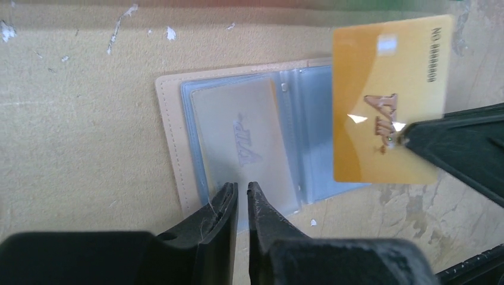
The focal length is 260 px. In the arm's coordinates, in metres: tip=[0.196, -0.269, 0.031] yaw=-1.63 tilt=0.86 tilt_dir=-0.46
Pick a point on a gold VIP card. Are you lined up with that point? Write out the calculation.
Gold VIP card: pixel (391, 56)
Spot straight below the gripper: (231, 181)
Error right in the image: about 0.059 m
Error up in the image: about 0.071 m
Image right, in the arm's axes = (cos(yaw), sin(yaw)) = (cos(-1.63), sin(-1.63)) = (-0.059, -0.998)
Image up, in the arm's axes = (-sin(yaw), cos(yaw)) = (0.998, -0.059)
Move = error right * image right + error up * image up = 0.059 * (-0.059, -0.998) + 0.071 * (0.998, -0.059) = (0.067, -0.063) m
New position = tip + move = (0.196, -0.269) + (0.067, -0.063) = (0.263, -0.332) m
Distance to move = sqrt(0.067^2 + (-0.063)^2) = 0.092 m
Lined up (within 0.02 m)? 0.092 >= 0.02, so no
